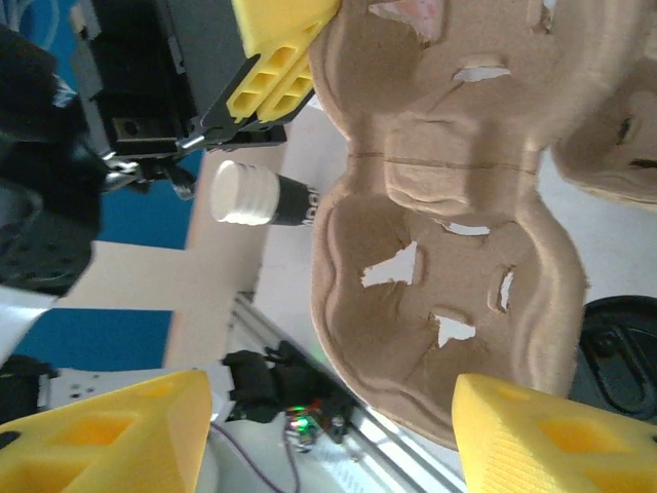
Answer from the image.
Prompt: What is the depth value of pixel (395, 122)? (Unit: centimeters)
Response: 14.6

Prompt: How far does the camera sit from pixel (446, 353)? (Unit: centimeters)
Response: 17.8

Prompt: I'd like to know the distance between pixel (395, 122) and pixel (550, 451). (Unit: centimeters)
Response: 11.4

